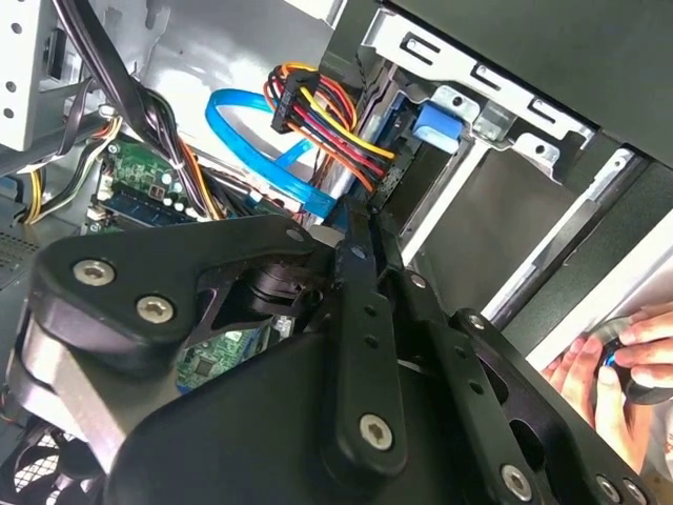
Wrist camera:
* **point (478, 98) depth estimate:** 143 mm
* **distance from camera to point (115, 308):** 65 mm
* **depth diff point (647, 305) - point (63, 270):** 304 mm
* **point (632, 483) camera range:** 81 mm
* **lens-to-point (446, 157) distance:** 158 mm
* **point (315, 431) z distance from camera:** 66 mm
